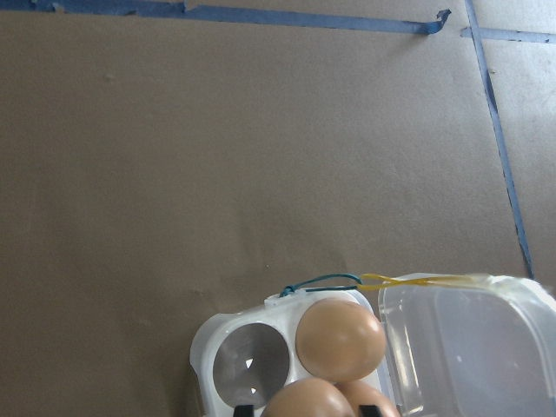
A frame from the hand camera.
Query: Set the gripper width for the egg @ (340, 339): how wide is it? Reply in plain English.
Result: The span of the egg @ (340, 339) from edge to edge is 4.6 centimetres.
